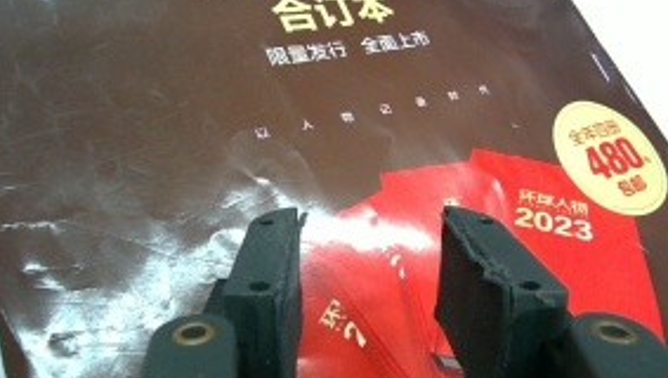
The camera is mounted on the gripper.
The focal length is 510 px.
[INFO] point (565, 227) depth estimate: 0.153 metres.
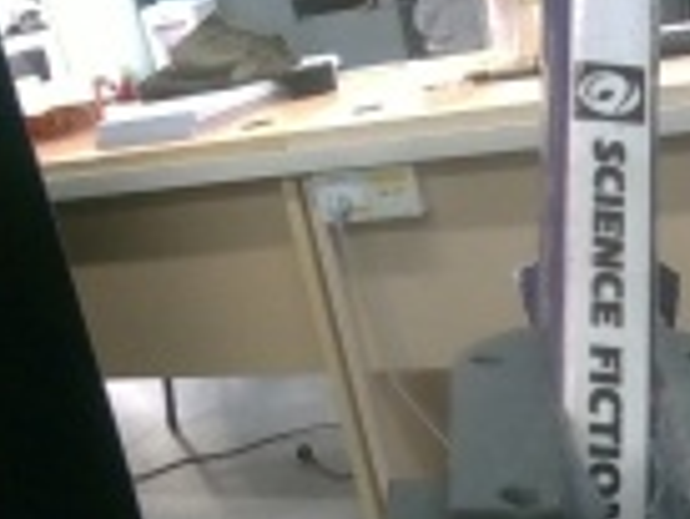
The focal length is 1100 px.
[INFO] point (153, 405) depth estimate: 2.776 metres.
